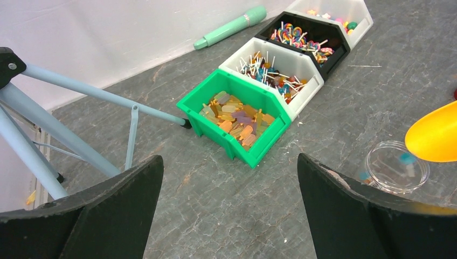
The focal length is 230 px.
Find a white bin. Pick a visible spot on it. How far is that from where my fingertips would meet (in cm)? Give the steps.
Where the fingertips would meet: pixel (229, 159), depth ≈ 14.9 cm
White bin: pixel (294, 64), depth ≈ 48.6 cm
Forward = object depth - fingertip depth = 48.6 - 14.9 = 33.7 cm
Right of the fingertips ≈ 13.2 cm
Down from the fingertips ≈ -15.6 cm
Distance = √(forward² + right² + down²) = √(33.7² + 13.2² + (-15.6)²) = 39.4 cm
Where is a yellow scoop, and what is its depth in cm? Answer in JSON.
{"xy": [430, 138], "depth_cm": 25.3}
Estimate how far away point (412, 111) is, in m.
0.438
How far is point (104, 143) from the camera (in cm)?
51.6
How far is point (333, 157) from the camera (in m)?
0.411
